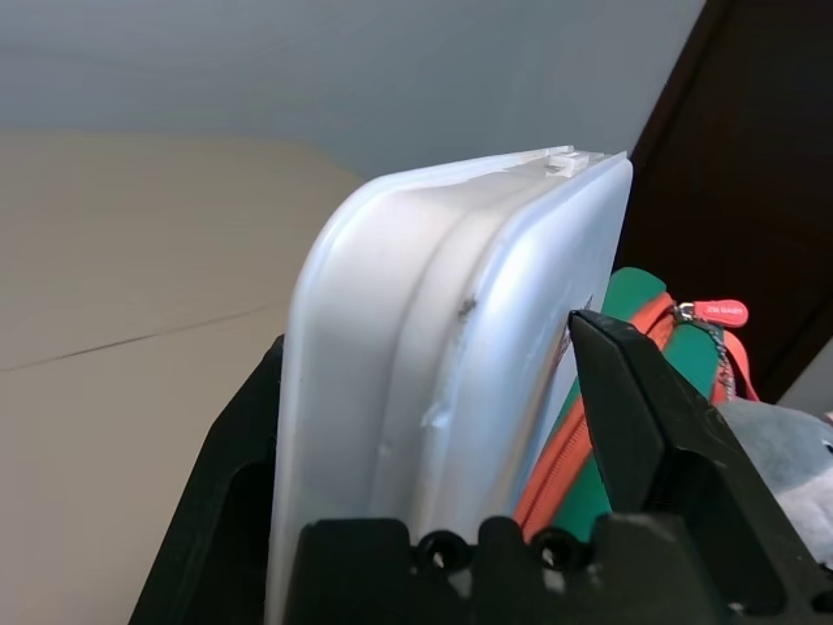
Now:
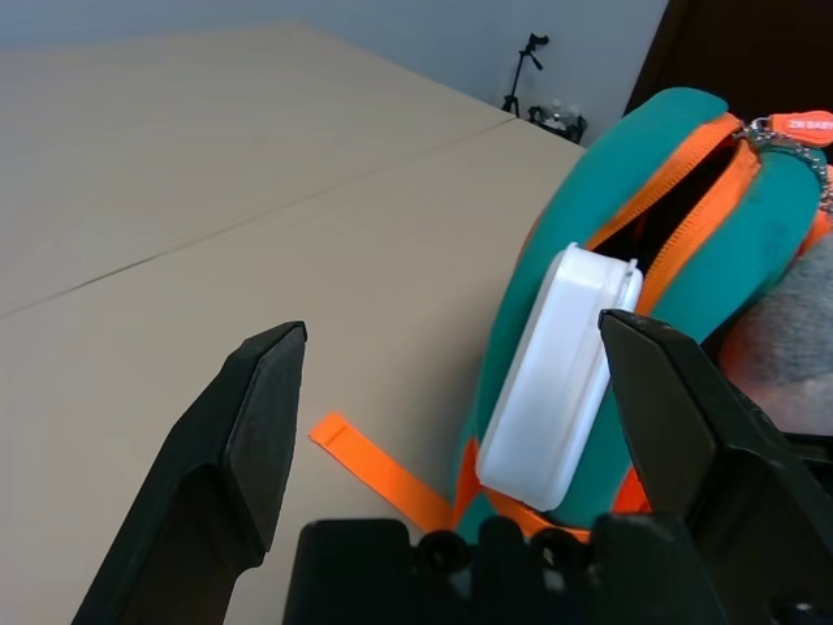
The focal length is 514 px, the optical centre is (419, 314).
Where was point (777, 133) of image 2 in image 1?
[697, 316]
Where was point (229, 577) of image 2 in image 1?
on the gripper
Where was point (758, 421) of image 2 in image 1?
on the gripper
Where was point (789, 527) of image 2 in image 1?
on the gripper
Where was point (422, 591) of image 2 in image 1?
on the gripper
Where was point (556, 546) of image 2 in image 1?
on the gripper
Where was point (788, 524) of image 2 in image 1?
on the gripper
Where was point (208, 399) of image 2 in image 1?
on the gripper
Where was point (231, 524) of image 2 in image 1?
on the gripper
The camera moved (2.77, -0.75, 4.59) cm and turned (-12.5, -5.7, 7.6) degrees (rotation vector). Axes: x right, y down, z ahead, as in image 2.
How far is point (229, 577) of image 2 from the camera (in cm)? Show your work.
Same point in image 1: it moves with the camera, so can't triangulate
Estimated depth: about 8.2 cm
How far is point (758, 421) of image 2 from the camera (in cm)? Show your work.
Same point in image 1: it moves with the camera, so can't triangulate
Estimated depth: about 7.7 cm
